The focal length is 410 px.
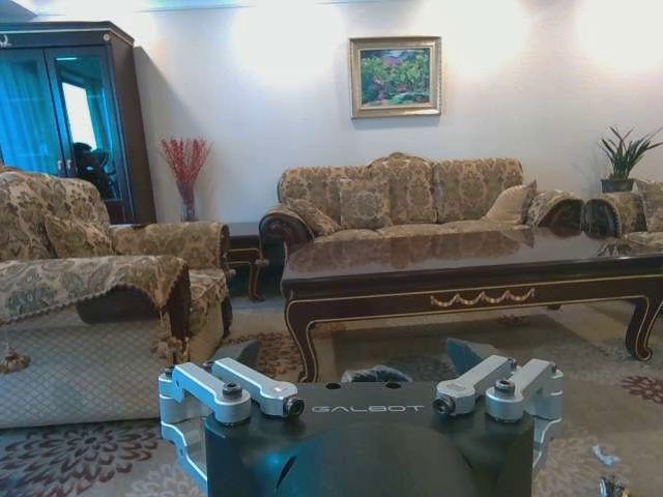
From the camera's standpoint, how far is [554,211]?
286.5cm

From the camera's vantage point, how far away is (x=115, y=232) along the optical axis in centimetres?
226.3

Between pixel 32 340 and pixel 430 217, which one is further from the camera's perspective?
pixel 430 217

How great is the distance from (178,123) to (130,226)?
1.52 meters

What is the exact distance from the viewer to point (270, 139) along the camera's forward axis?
3566mm

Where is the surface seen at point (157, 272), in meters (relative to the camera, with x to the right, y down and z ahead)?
(-0.590, 0.063, 1.370)

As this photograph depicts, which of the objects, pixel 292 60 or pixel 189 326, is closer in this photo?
pixel 189 326

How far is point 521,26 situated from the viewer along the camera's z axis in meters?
3.49

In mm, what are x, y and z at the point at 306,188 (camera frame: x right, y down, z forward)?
(-223, -538, 3367)

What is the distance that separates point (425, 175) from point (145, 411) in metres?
2.73

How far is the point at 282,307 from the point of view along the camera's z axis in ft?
8.96

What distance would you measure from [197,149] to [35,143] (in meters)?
1.21

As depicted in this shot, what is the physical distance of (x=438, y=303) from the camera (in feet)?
5.70

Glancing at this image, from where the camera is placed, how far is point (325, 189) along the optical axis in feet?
11.05

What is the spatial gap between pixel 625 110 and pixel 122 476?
180.00 inches

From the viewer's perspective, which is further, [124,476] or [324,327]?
[324,327]

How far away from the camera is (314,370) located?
177.8 cm
